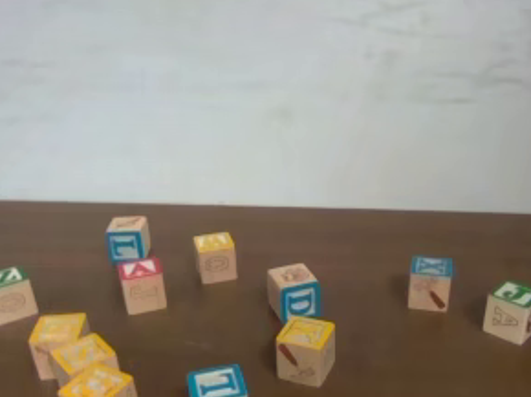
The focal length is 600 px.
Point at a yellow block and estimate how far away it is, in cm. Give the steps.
Position in the image: (306, 332)
Opposite edges: (284, 329), (331, 336)
Size in pixels = √((331 - 284)² + (336 - 329)²) = 48 px
True size ≈ 3.1 cm
Depth = focal length × true size / size in pixels = 600 × 3.1 / 48 = 38.8 cm
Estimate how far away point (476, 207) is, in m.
0.637
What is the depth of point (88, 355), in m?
0.363
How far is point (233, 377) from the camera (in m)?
0.341
